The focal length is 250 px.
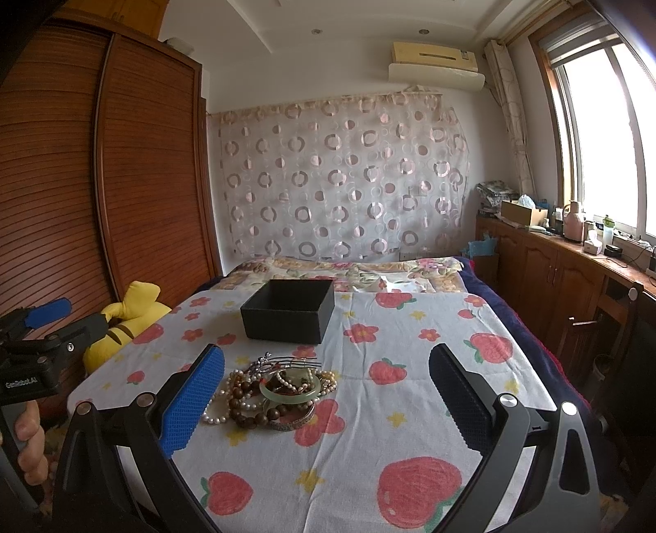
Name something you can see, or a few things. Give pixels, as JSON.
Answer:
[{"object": "pale green jade bangle", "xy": [289, 390]}, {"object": "wooden cabinet", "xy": [545, 262]}]

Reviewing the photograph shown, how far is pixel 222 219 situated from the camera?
2.288 metres

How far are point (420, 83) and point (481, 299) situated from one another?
7.139 feet

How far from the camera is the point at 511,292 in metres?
1.456

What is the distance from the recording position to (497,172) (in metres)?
1.810

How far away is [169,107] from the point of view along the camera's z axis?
88.2 centimetres

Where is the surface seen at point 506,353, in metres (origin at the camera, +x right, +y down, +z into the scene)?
(0.264, 0.113, 0.290)

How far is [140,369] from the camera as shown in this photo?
1.006 ft

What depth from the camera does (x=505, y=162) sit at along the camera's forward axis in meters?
1.756

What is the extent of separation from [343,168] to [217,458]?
7.051 ft

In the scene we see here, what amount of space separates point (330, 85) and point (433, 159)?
1122mm

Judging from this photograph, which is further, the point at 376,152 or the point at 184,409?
the point at 376,152

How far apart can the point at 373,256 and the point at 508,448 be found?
2251mm

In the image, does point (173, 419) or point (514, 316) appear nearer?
point (173, 419)

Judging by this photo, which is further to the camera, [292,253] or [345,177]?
[292,253]

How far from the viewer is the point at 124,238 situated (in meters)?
0.757

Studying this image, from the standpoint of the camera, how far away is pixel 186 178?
3.737 feet

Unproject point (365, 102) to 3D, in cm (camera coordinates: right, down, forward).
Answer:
(33.1, -149.3, 178.3)
